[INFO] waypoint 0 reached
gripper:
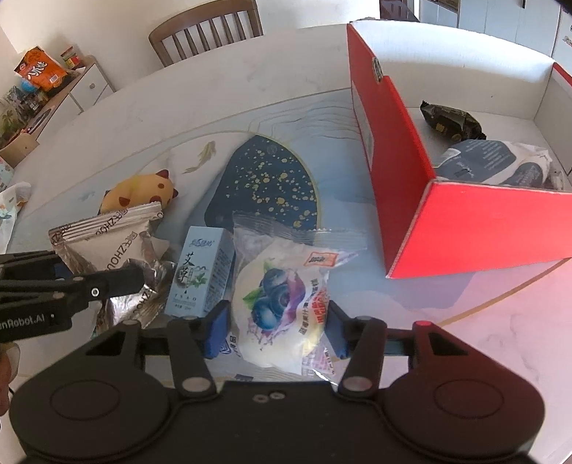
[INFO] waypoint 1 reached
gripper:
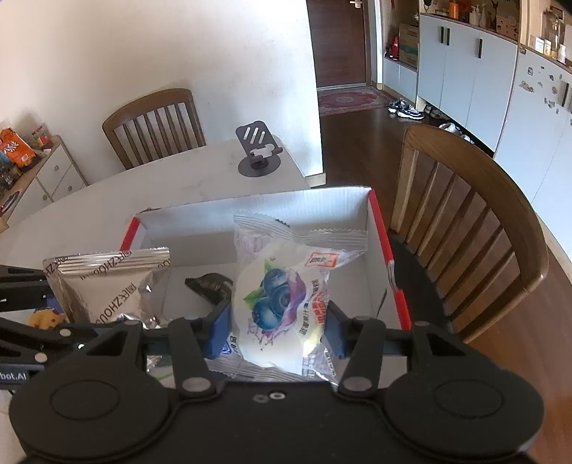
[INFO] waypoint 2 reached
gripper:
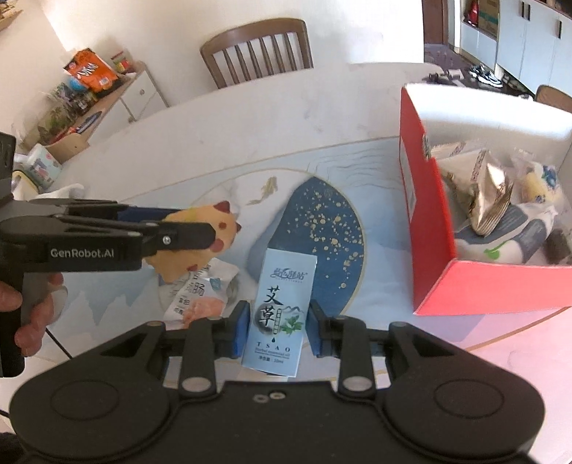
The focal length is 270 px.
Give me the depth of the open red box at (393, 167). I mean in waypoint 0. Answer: 13.6 cm
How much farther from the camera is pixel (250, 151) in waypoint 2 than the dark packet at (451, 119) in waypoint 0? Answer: 17.9 cm
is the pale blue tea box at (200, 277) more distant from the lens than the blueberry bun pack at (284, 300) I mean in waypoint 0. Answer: Yes
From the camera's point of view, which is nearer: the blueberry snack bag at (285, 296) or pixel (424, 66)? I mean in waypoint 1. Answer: The blueberry snack bag at (285, 296)
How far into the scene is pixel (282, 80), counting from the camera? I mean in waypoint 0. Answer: 32.0 cm
